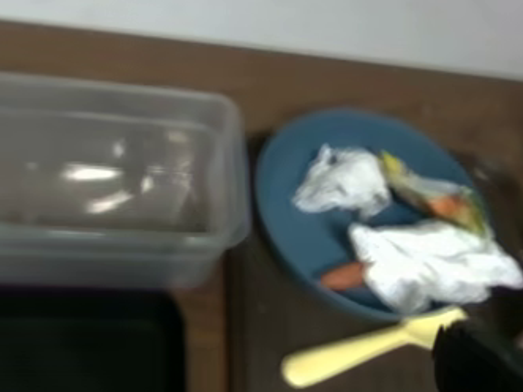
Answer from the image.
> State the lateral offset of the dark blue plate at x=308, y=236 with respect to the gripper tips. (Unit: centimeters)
The left/right displacement of the dark blue plate relative to the tool tip is 9.7 cm right.
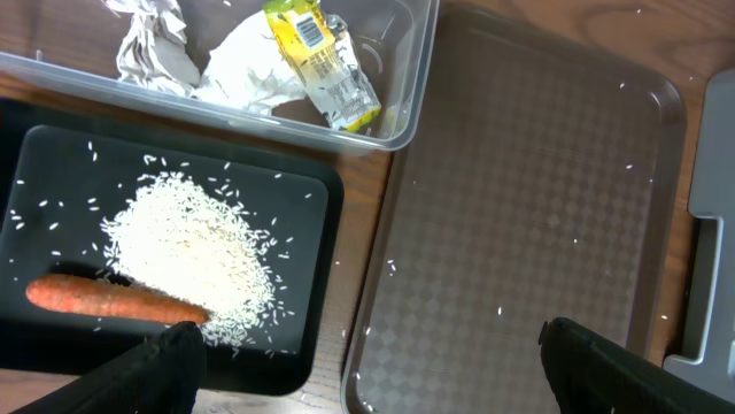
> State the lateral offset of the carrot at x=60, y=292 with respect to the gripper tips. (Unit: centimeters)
The left/right displacement of the carrot relative to the tool tip is 23.6 cm left.
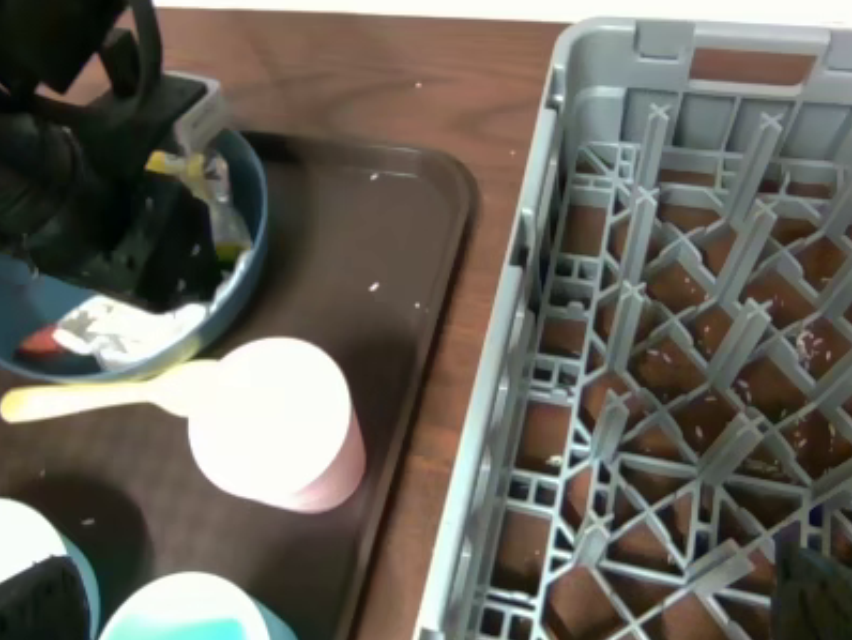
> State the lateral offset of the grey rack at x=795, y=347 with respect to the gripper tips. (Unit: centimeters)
The left/right displacement of the grey rack relative to the tool tip is 20.1 cm right.
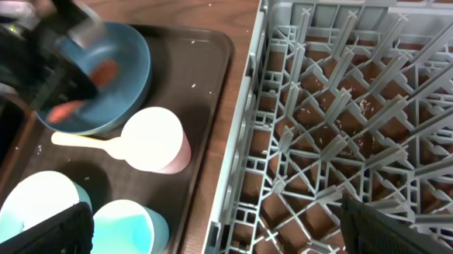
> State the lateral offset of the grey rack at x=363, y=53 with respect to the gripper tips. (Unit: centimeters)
The left/right displacement of the grey rack relative to the tool tip is 21.7 cm right.
